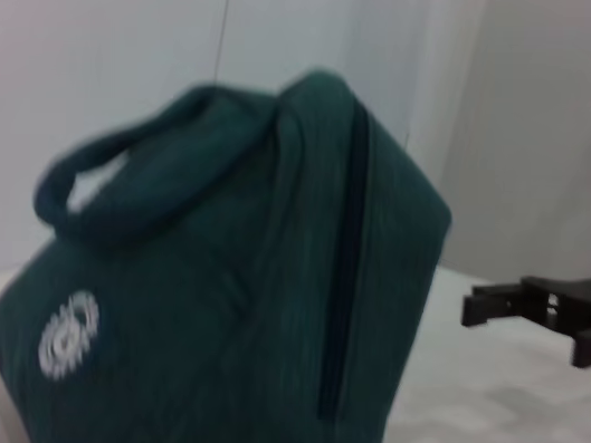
1. Compare the depth of the surface at (431,80) and the surface at (171,56); which is closer to the camera? Use a full sentence.
Of the surface at (431,80) and the surface at (171,56), the shallower in depth is the surface at (171,56).
2. dist the surface at (404,413) to the surface at (171,56)? Use a full sentence.
The segment joining the surface at (404,413) and the surface at (171,56) has a length of 41.4 centimeters.
3. I want the one farther from the camera, the surface at (404,413) or the surface at (235,78). Use a full sentence.
Between the surface at (404,413) and the surface at (235,78), the more distant from the lens is the surface at (235,78).
4. please estimate depth for the surface at (388,13)
Use a full sentence.
The distance from the camera to the surface at (388,13) is 110.5 centimeters.
5. What's the range from the camera to the surface at (580,413)? Use a full sentence.
The z-distance from the camera to the surface at (580,413) is 55.2 centimeters.
6. Distance from the surface at (503,337) to the surface at (235,78)? Use a full sentence.
As the crow flies, the surface at (235,78) to the surface at (503,337) is 41.0 centimeters.
7. i need the depth for the surface at (503,337)
Use a full sentence.
Along the camera's viewing axis, the surface at (503,337) is 70.1 centimeters out.
